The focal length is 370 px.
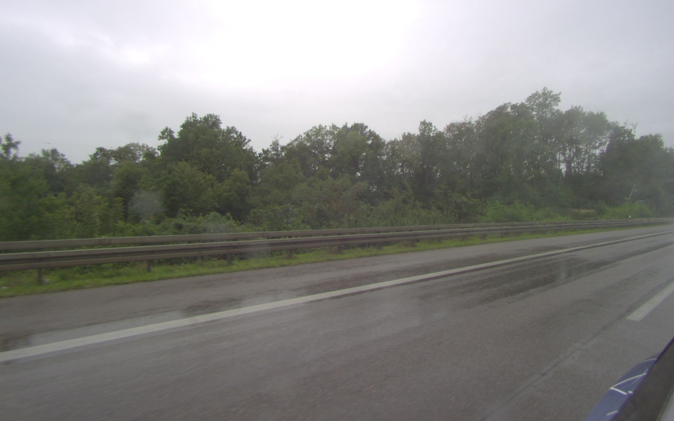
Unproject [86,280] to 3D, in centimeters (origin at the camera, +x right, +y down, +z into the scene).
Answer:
(-501, 136, 721)

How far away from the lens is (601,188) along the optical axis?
7741 cm

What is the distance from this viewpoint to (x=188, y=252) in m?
8.74

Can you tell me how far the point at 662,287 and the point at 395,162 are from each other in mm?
64462

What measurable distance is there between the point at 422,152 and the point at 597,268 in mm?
71622

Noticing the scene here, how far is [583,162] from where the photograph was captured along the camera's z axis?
81.0 meters

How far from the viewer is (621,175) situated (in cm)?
7789

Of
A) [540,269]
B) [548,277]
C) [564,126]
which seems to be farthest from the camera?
[564,126]

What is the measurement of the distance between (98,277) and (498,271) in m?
9.15

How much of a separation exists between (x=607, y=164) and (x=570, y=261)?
86.3m

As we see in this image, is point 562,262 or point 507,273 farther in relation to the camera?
point 562,262

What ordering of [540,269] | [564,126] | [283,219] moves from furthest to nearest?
[564,126] > [283,219] > [540,269]

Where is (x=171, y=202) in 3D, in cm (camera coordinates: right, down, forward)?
(-1997, -92, 4354)

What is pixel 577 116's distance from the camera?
7848 cm

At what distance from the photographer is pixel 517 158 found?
6331 cm

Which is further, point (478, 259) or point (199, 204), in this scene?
point (199, 204)

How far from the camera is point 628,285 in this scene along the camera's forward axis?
7433 mm

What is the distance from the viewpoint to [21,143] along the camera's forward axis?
13136mm

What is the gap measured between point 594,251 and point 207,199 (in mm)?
40790

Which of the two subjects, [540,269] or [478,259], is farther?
[478,259]

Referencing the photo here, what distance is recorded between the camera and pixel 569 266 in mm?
9760

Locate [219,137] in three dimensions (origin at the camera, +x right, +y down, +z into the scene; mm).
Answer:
(-20582, -12199, 63201)

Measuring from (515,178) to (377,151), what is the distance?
2605 centimetres
